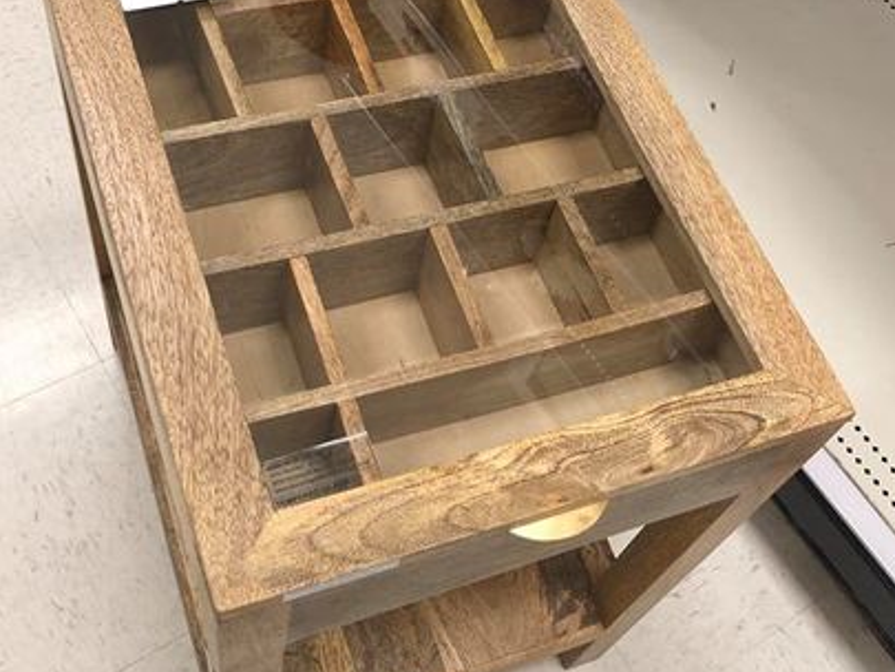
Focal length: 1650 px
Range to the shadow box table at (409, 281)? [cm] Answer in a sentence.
In camera coordinates, the shadow box table at (409, 281) has a depth of 119.7 cm.
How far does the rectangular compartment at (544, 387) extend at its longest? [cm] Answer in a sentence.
The longest measurement of the rectangular compartment at (544, 387) is around 25.2 cm.
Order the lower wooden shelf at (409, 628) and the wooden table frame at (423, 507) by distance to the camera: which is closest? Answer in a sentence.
Between the wooden table frame at (423, 507) and the lower wooden shelf at (409, 628), the nearer to the camera turns out to be the wooden table frame.
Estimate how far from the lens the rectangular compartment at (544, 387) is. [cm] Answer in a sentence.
Seen from the camera, the rectangular compartment at (544, 387) lies at a depth of 113.7 cm.
